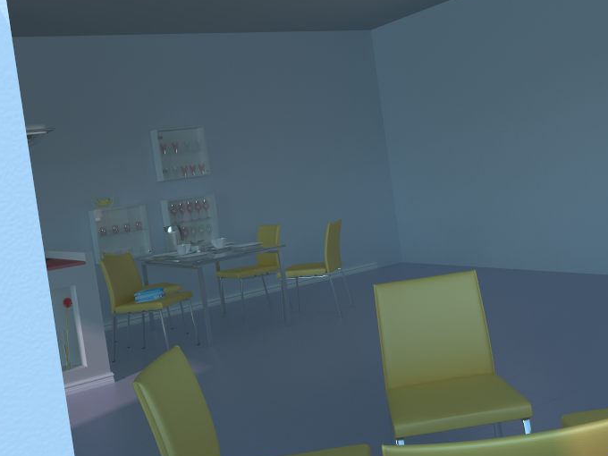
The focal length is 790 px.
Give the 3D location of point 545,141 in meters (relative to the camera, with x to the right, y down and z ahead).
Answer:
(1.97, -0.70, 6.31)

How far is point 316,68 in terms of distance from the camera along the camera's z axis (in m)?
7.97

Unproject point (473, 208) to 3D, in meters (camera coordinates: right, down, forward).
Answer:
(1.57, -0.18, 7.27)

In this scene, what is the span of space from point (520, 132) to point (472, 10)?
1251 millimetres

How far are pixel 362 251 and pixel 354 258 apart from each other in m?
0.12

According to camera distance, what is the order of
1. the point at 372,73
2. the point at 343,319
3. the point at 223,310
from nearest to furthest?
the point at 343,319, the point at 223,310, the point at 372,73

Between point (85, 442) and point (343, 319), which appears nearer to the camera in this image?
point (85, 442)

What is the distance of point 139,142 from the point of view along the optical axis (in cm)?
705

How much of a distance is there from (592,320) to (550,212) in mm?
1951

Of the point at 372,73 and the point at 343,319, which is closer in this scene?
the point at 343,319

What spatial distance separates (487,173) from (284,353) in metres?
2.98

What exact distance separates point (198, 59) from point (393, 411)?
18.3 feet

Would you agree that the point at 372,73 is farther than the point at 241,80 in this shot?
Yes

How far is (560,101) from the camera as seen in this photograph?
610 cm

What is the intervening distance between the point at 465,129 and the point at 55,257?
375cm

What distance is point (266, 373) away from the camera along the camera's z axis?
4.56 m

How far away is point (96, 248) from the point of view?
267 inches

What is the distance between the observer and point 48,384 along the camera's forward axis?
0.41m

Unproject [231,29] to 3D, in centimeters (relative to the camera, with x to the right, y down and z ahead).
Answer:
(-68, -184, 736)

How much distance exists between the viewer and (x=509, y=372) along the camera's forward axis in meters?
3.82

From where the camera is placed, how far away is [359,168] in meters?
8.22

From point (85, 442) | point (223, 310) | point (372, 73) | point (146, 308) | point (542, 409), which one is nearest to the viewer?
point (542, 409)

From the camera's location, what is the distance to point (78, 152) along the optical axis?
6.79m
